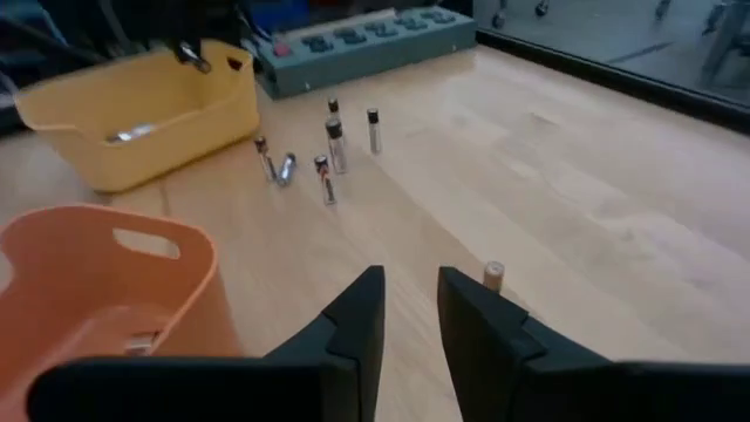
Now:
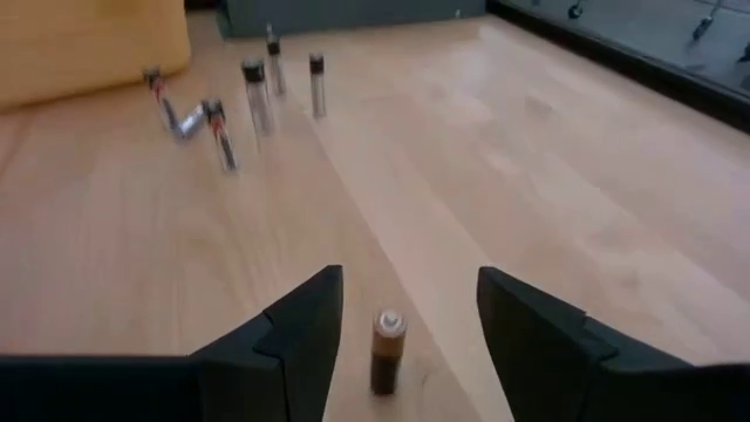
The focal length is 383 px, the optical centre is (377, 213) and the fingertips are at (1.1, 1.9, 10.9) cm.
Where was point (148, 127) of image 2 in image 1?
[252, 179]
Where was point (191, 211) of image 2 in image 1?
[316, 235]
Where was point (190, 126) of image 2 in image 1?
[287, 174]
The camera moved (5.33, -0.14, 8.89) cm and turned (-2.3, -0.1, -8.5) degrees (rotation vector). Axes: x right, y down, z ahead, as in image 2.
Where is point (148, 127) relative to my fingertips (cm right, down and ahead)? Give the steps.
Same point in image 1: (252, 179)
Lens distortion: small
With the camera's turn undone = (252, 179) rotated by (2.3, 0.1, 8.5) degrees = (260, 145)
Parallax in x = 260 − 148 = 112 px
Pixels from centre = 260 − 377 = -117 px
Depth = (focal length × move right − pixels from centre × move ahead) / parallax = (383 × 5.33 − (-117) × 8.89) / 112 = (2041.39 − (-1040.13)) / 112 = 3081.52 / 112 = 27.5 cm
Right of the camera ≈ -16.7 cm
Down from the camera ≈ -6.3 cm
From the fingertips = (right, down, depth) − fingertips = (-16.7, -6.3, 27.5) − (1.1, 1.9, 10.9) = (-17.8, -8.2, 16.6) cm
Between the fingers? no
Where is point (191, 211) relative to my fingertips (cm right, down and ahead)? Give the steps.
Same point in image 1: (316, 235)
Lens distortion: small
With the camera's turn undone = (316, 235) rotated by (2.3, 0.1, 8.5) degrees = (315, 210)
Parallax in x = 315 − 191 = 124 px
Pixels from centre = 315 − 377 = -62 px
Depth = (focal length × move right − pixels from centre × move ahead) / parallax = (383 × 5.33 − (-62) × 8.89) / 124 = (2041.39 − (-551.18)) / 124 = 2592.57 / 124 = 20.9 cm
Right of the camera = (x − centre x) × depth / focal length = (191 − 377) × 20.9 / 383 = -10.1 cm
Down from the camera = (y − centre y) × depth / focal length = (211 − 213) × 20.9 / 383 = -0.1 cm
From the fingertips = (right, down, depth) − fingertips = (-10.1, -0.1, 20.9) − (1.1, 1.9, 10.9) = (-11.2, -2.0, 10.0) cm
Between the fingers? no
